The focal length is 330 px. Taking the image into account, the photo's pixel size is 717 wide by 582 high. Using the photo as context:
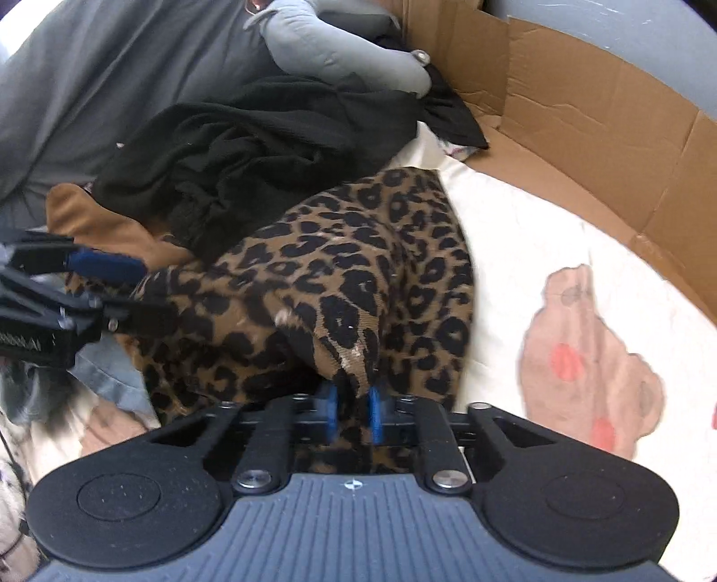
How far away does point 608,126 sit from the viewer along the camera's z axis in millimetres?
311

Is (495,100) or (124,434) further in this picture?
(495,100)

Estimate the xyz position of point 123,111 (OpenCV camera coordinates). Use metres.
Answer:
(-0.315, -0.259, 0.302)

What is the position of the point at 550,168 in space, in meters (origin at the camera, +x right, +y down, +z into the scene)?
(0.300, -0.217, 0.430)

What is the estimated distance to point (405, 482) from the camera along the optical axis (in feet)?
0.189

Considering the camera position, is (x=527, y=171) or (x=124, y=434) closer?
(x=124, y=434)

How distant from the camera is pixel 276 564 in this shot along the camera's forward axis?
0.036 m

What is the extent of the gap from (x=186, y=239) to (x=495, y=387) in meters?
0.313

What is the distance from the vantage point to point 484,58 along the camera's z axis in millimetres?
396

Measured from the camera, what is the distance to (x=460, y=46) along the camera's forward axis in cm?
40.3

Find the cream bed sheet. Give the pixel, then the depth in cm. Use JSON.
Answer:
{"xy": [516, 251], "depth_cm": 32.3}

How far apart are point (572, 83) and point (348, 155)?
13.65 inches

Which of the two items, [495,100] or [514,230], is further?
[495,100]

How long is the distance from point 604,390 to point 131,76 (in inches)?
25.44

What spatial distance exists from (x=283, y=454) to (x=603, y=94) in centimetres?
51.4

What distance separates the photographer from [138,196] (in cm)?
27.7

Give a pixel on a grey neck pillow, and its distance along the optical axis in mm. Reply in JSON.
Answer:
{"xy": [341, 54], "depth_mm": 320}

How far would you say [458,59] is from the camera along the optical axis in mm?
427

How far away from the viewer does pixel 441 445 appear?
71mm
